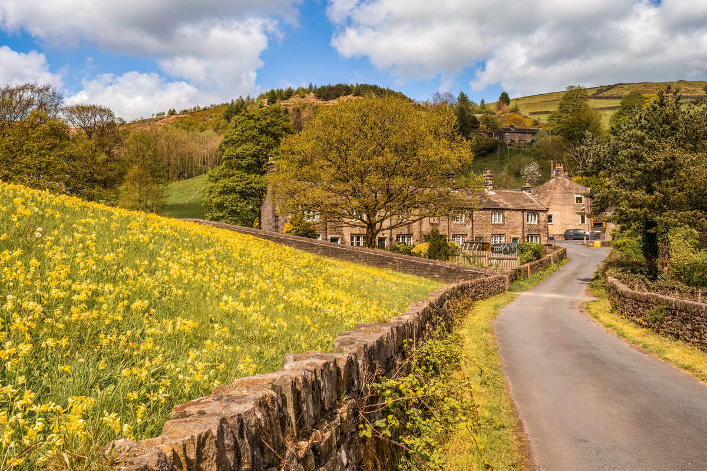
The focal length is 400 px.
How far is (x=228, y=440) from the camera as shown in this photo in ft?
7.73

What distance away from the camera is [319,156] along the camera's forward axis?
3031 cm

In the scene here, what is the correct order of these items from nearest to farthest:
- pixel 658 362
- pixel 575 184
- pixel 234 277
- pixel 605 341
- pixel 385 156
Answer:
pixel 234 277, pixel 658 362, pixel 605 341, pixel 385 156, pixel 575 184

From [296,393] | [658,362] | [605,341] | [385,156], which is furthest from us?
[385,156]

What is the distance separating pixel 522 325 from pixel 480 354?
19.8ft

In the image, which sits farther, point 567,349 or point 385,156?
point 385,156

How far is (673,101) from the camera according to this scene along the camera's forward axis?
29.3 meters

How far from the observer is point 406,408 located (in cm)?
575

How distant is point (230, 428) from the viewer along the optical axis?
239 centimetres

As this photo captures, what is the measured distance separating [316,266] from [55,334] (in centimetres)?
995

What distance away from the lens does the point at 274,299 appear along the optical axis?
7.43 meters

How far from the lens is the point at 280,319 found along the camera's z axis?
5.79 metres

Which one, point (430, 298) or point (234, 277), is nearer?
point (234, 277)

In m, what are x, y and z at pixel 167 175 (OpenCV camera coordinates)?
(-27.40, -8.81, 58.94)

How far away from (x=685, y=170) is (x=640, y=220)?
12.7 ft

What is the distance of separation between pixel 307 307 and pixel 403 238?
133 feet

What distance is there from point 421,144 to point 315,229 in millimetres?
14814

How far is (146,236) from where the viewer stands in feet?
27.0

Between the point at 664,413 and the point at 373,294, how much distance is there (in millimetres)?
6907

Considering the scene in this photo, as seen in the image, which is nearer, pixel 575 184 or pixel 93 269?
pixel 93 269

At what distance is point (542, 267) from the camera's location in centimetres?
3922

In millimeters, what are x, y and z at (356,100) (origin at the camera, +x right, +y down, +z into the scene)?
(252, -10463, 31078)

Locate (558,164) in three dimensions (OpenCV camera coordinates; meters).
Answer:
(36.55, -12.64, 71.19)
